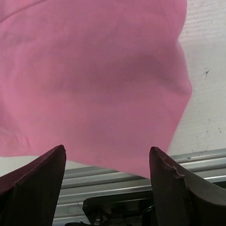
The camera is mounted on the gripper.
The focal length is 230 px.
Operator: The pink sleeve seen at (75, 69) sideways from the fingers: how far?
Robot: 2.6 cm to the left
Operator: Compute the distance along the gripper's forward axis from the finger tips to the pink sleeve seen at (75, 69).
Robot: ~6.3 cm
